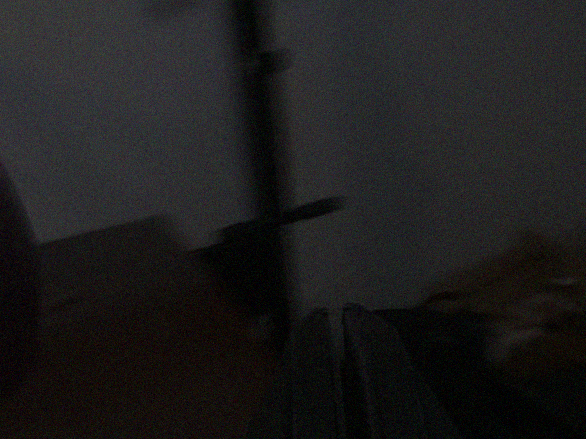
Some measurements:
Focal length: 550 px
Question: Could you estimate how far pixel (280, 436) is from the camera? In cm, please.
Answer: 7.3 centimeters

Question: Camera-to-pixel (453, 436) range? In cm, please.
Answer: 7.6 centimeters

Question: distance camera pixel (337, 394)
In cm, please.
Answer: 8.1 centimeters

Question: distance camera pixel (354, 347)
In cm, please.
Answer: 8.9 centimeters

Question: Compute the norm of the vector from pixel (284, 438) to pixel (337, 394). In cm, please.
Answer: 1.2 centimeters

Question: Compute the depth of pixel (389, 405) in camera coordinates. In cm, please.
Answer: 7.6 centimeters

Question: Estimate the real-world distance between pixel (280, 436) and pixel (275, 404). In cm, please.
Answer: 0.7 centimeters

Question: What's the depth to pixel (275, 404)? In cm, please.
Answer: 7.9 centimeters

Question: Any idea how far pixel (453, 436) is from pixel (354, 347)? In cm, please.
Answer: 2.1 centimeters

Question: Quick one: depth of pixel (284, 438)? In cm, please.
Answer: 7.3 centimeters

